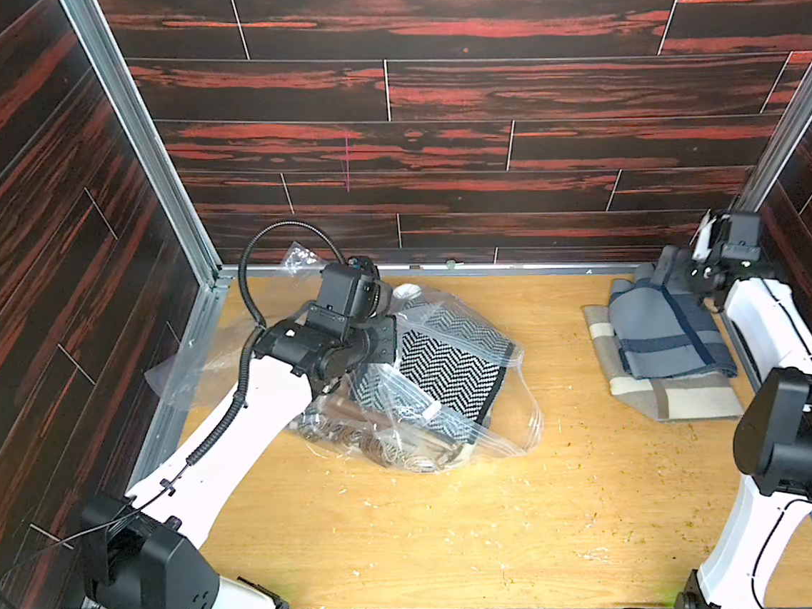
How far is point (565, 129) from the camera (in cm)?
96.4
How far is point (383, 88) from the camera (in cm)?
90.4
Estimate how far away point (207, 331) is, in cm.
115.8
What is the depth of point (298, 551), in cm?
84.2
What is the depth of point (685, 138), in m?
0.984
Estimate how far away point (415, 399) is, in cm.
79.3
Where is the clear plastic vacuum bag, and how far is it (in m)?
(455, 391), 0.880 m
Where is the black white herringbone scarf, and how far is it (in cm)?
(448, 371), 89.7 cm
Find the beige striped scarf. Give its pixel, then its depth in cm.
(705, 395), 96.6 cm
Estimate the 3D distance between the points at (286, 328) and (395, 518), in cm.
45.4
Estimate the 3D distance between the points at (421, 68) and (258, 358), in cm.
59.9
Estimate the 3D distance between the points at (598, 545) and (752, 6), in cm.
88.0
